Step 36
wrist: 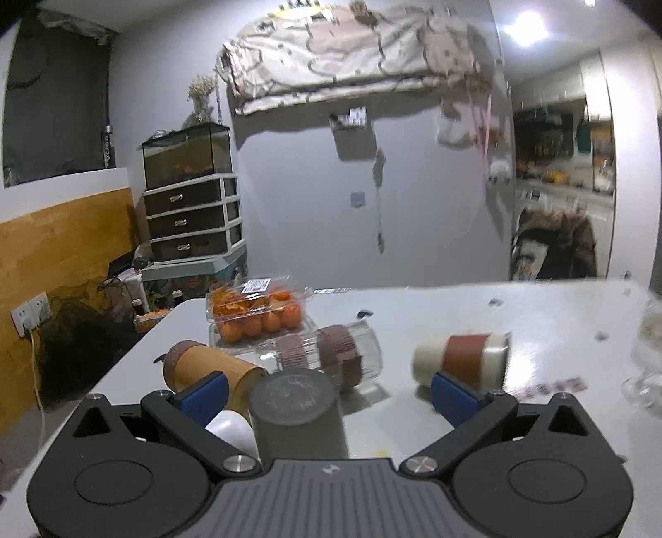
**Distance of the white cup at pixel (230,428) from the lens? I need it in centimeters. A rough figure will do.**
Looking through the camera, the white cup at pixel (230,428) is about 23 cm away.

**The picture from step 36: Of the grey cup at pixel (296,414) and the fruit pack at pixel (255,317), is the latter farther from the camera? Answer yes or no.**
Yes.

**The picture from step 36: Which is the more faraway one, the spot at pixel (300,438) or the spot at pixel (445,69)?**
Seen from the camera, of the spot at pixel (300,438) and the spot at pixel (445,69) the further one is the spot at pixel (445,69).

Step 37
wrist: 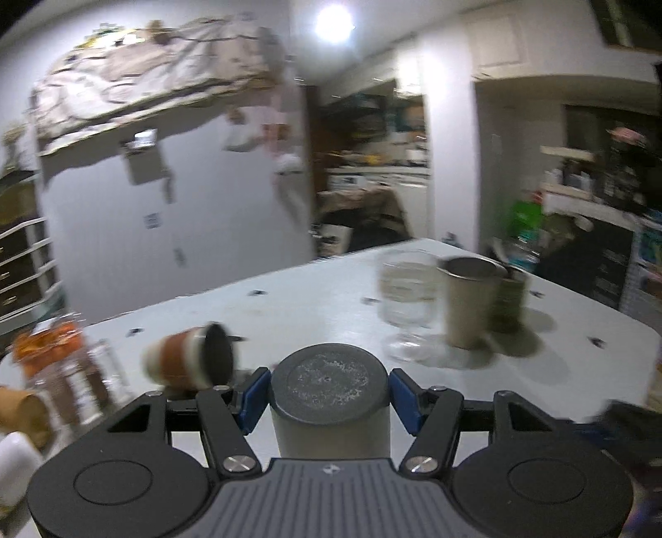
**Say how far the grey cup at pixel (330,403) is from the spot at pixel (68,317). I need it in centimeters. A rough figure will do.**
Straight-line distance, the grey cup at pixel (330,403) to the spot at pixel (68,317): 61 cm.

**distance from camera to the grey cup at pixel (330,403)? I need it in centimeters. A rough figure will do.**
From the lens, the grey cup at pixel (330,403) is about 12 cm away.

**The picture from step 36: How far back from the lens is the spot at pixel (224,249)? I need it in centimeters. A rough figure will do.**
As far as I can tell, the spot at pixel (224,249) is 103 cm from the camera.

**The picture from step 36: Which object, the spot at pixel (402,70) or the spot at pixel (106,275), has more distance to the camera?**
Between the spot at pixel (402,70) and the spot at pixel (106,275), the object deeper in the scene is the spot at pixel (106,275).

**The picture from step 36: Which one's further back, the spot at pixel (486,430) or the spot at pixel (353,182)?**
Between the spot at pixel (486,430) and the spot at pixel (353,182), the more distant from the lens is the spot at pixel (353,182).

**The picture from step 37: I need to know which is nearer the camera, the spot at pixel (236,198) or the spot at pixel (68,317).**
Looking at the spot at pixel (236,198) and the spot at pixel (68,317), what sits nearer the lens is the spot at pixel (68,317).

